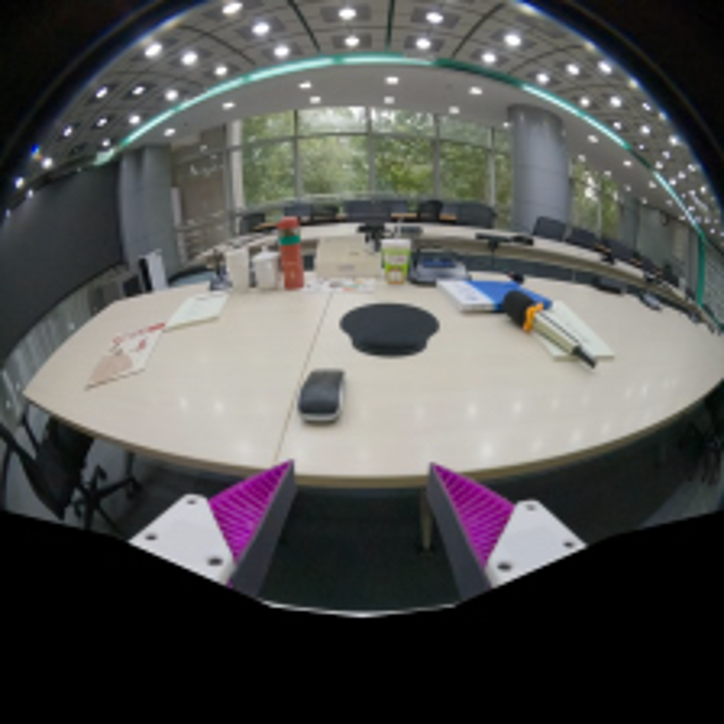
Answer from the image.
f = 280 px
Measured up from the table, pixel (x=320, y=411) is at 18 millimetres.
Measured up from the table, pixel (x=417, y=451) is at 0 millimetres.
